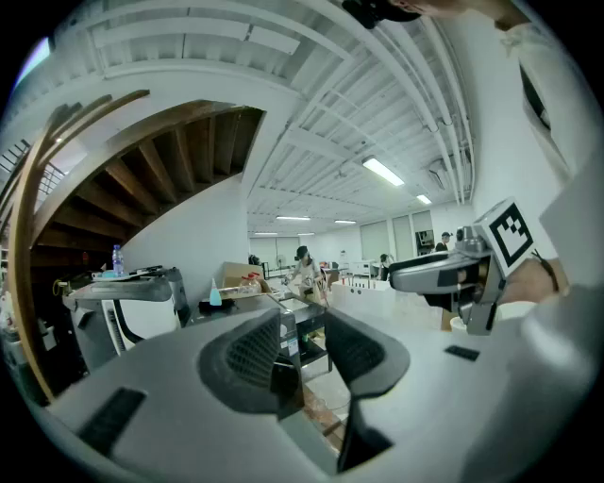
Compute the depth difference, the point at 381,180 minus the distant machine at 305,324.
158 cm.

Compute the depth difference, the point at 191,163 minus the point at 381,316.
-141 cm.

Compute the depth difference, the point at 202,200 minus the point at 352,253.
-397 cm.

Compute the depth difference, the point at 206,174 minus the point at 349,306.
-180 cm.

